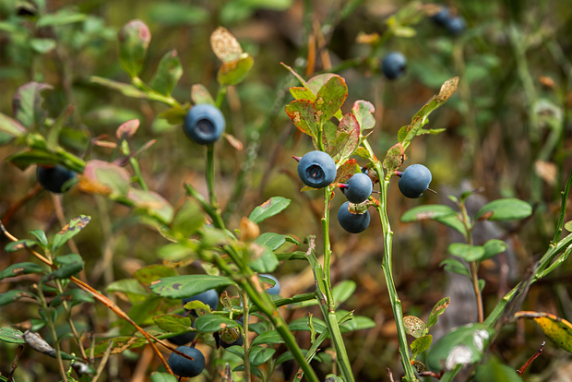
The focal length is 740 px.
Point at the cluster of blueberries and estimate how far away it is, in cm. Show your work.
Pixel: (357, 185)
Edge pixels: (300, 179), (425, 190)
Apparent size = sqrt((425 - 300)^2 + (190 - 179)^2) = 125 px
Physical size: about 2.5 cm
Distance from the camera = focal length * physical size / apparent size = 740 * 2.5 / 125 = 14.8 cm
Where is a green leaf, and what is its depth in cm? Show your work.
Pixel: (188, 285)
Edge pixels: (151, 289), (232, 280)
Apparent size = sqrt((232 - 151)^2 + (289 - 280)^2) = 81 px
Physical size: about 1.6 cm
Distance from the camera = focal length * physical size / apparent size = 740 * 1.6 / 81 = 14.6 cm
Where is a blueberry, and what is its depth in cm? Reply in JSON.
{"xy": [204, 124], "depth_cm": 14.9}
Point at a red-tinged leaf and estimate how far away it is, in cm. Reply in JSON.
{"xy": [104, 179], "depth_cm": 12.6}
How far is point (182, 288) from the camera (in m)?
0.145
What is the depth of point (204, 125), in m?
0.149
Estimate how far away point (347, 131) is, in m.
0.150
